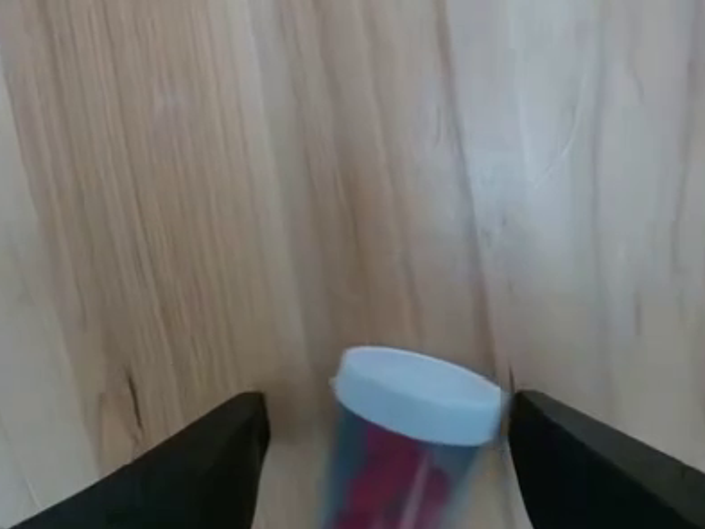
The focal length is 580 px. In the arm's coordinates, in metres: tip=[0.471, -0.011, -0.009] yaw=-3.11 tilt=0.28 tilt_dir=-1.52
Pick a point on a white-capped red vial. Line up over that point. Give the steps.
White-capped red vial: pixel (399, 476)
Going straight down, the gripper lands at: (391, 414)
Offset right in the image: about 0.001 m
Offset up in the image: about -0.008 m
Image right, in the arm's axes = (cos(yaw), sin(yaw)) = (cos(-3.11), sin(-3.11)) = (-1.000, -0.032)
Image up, in the arm's axes = (-sin(yaw), cos(yaw)) = (0.032, -1.000)
Move = offset right * image right + offset up * image up = 0.001 * (-1.000, -0.032) + (-0.008) * (0.032, -1.000) = (-0.001, 0.008) m
Target = tip + move = (0.471, -0.011) + (-0.001, 0.008) = (0.470, -0.003) m
Distance to move = sqrt((-0.001)^2 + 0.008^2) = 0.008 m
Lined up already (within 0.02 m)? 0.008 < 0.02, so yes
